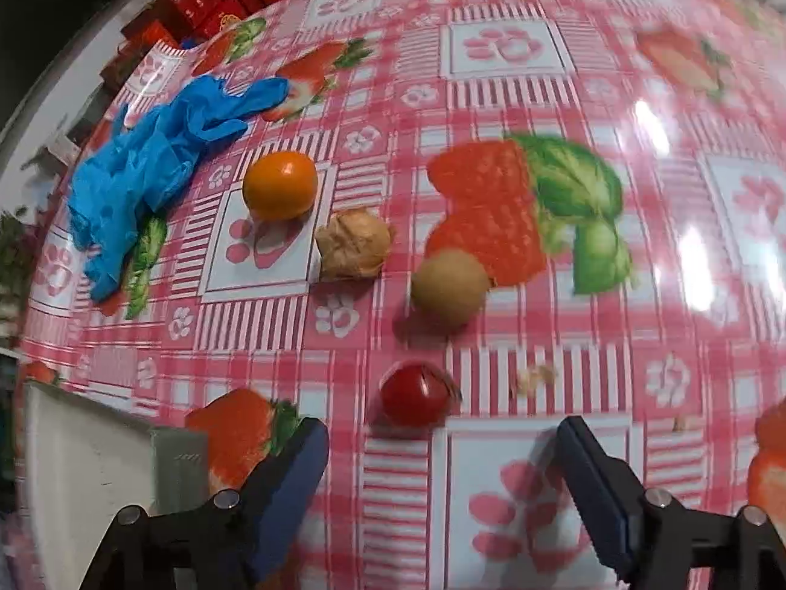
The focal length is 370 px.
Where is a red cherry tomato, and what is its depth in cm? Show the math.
Location: (416, 393)
Edge pixels: (394, 424), (438, 369)
Size in pixels = √((438 − 394)² + (424 − 369)²) = 70 px
Actual size ≈ 2.3 cm
Depth = focal length × actual size / size in pixels = 370 × 2.3 / 70 = 12.2 cm
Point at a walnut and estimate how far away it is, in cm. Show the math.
Location: (353, 244)
Edge pixels: (318, 249), (391, 240)
Size in pixels = √((391 − 318)² + (249 − 240)²) = 74 px
Actual size ≈ 2.7 cm
Depth = focal length × actual size / size in pixels = 370 × 2.7 / 74 = 13.5 cm
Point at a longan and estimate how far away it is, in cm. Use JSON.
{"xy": [450, 288], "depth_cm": 11.8}
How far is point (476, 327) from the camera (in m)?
0.135
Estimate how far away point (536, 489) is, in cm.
11.7
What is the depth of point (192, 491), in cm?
12.5
